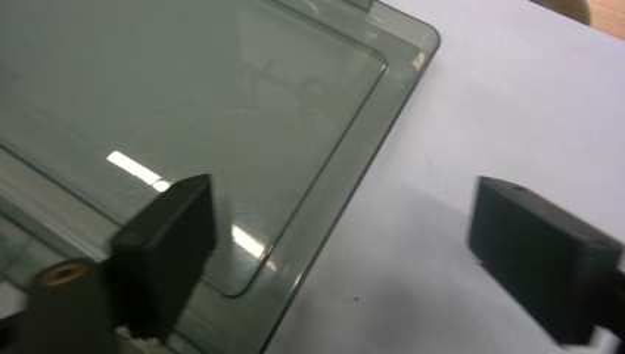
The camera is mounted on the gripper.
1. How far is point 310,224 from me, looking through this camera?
12 cm
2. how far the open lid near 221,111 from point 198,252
7 cm
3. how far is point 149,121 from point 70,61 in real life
5 cm
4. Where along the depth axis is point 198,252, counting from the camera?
8 cm
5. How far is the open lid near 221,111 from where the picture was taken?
13 cm
